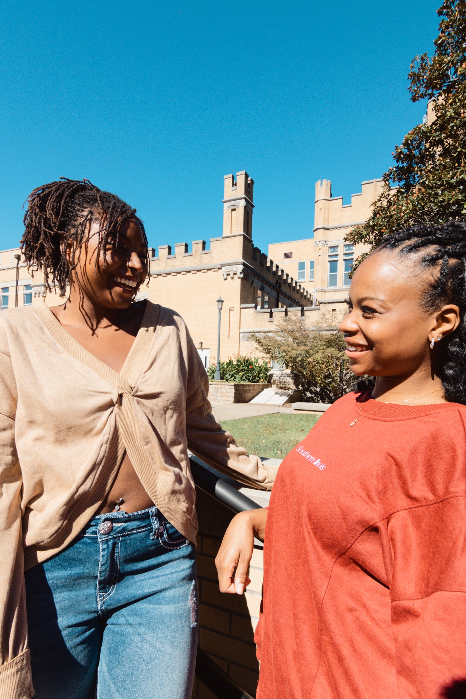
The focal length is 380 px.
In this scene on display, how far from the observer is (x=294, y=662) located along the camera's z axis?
3.45ft

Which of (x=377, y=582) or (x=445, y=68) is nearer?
(x=377, y=582)

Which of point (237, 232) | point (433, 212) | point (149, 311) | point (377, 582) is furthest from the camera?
point (237, 232)

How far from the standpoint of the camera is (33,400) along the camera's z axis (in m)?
1.23

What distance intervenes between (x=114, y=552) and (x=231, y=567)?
15.9 inches

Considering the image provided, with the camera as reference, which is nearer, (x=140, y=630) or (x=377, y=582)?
(x=377, y=582)

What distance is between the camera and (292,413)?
34.6 ft

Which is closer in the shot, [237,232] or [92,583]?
[92,583]

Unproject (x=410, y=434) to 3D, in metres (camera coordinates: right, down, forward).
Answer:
(0.44, 0.21, 0.95)

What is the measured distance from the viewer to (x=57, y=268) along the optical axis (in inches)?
65.7

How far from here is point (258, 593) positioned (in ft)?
5.89

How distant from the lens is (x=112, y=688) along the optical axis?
1279 mm

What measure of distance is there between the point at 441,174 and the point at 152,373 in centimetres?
740

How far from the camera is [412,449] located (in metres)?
0.92

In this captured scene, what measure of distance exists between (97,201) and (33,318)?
55 centimetres

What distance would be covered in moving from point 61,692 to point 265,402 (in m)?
14.7

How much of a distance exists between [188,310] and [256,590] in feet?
75.7

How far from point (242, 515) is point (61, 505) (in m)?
0.60

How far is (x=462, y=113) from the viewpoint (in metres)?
6.86

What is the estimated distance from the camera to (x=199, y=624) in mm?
2014

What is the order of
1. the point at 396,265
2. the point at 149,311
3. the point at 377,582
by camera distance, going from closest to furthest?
the point at 377,582, the point at 396,265, the point at 149,311

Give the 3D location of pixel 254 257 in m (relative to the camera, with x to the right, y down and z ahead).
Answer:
(1.34, -5.83, 24.25)

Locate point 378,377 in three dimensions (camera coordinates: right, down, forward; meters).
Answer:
(0.49, 0.10, 1.30)
